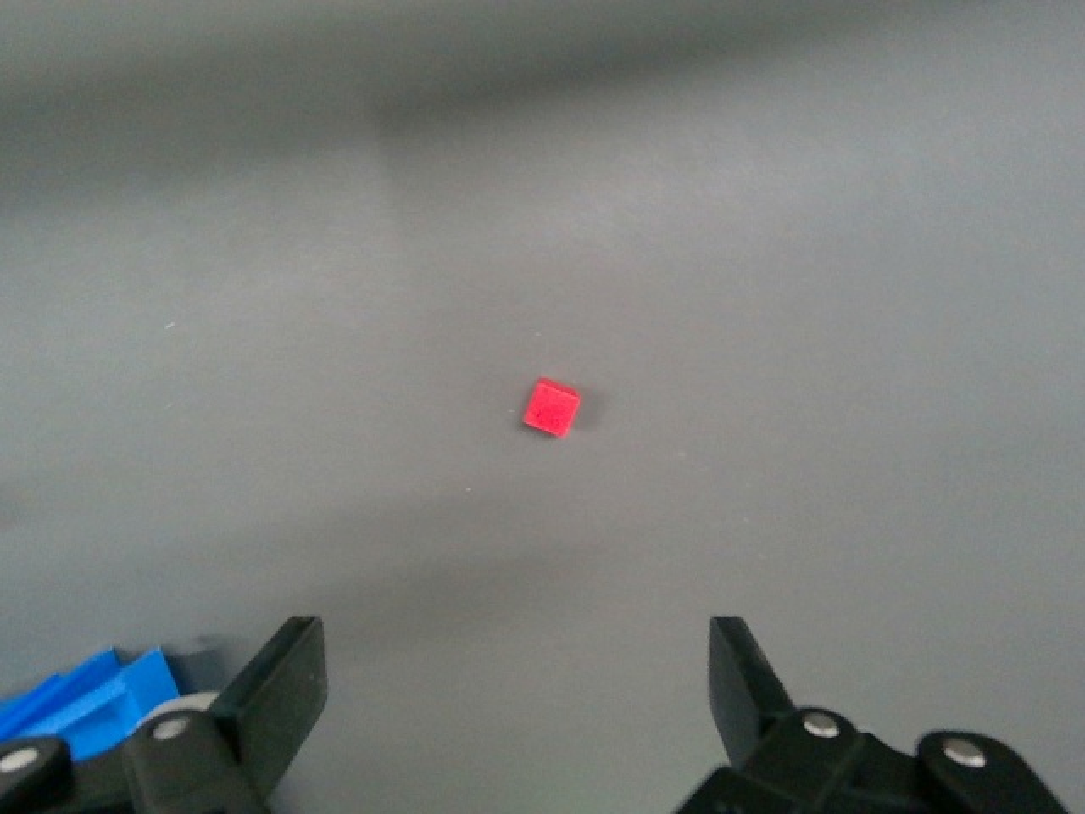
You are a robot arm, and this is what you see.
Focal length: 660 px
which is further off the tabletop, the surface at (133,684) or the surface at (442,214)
surface at (133,684)
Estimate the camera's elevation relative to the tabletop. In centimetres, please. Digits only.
56.1
